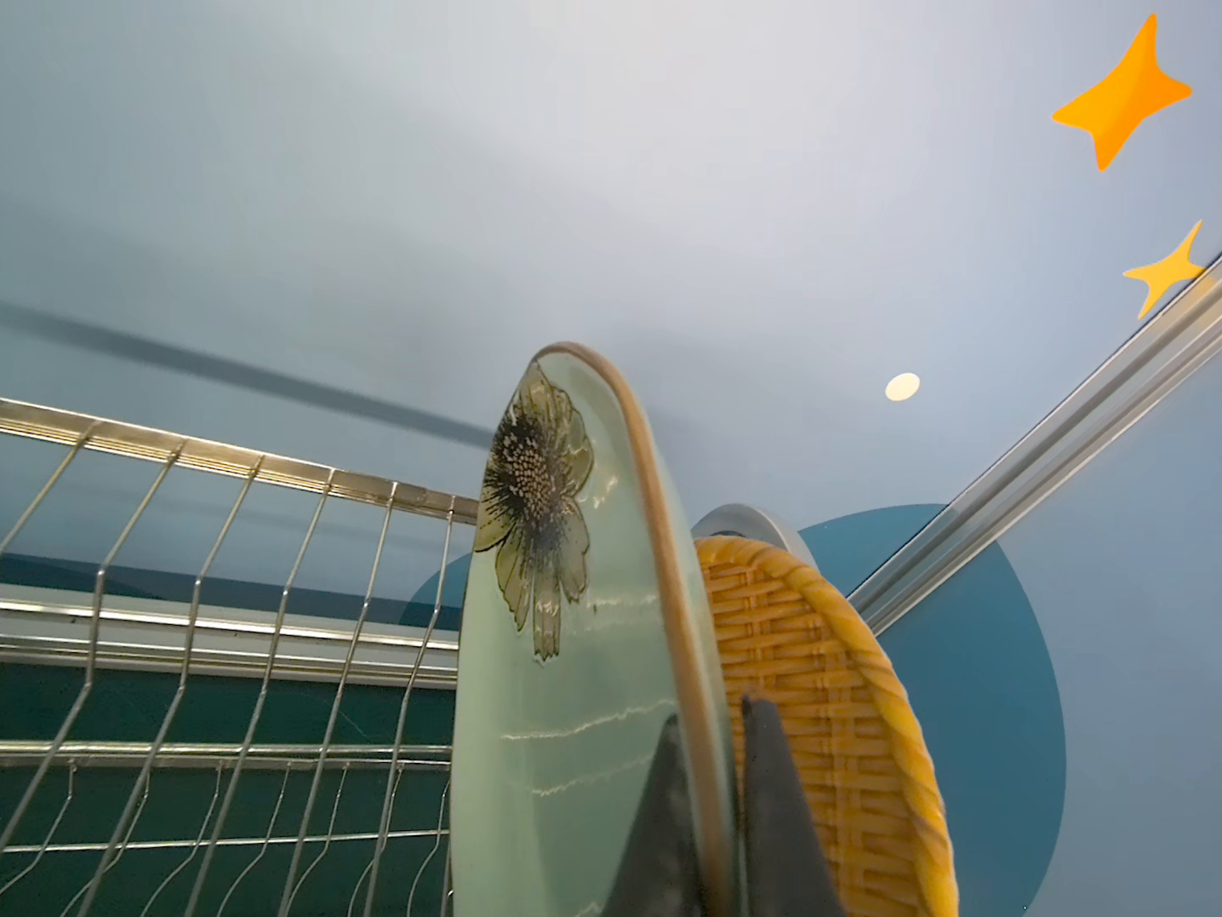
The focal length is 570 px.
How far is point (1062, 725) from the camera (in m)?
0.449
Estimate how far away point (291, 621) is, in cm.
40.4
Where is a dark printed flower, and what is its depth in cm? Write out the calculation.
Position in the image: (537, 471)
Edge pixels: (528, 622), (540, 370)
Apparent size = √((540 − 528)² + (622 − 370)²) = 252 px
Real size ≈ 7.8 cm
Distance from the camera = focal length × real size / apparent size = 570 × 7.8 / 252 = 17.6 cm
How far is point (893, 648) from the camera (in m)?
0.588
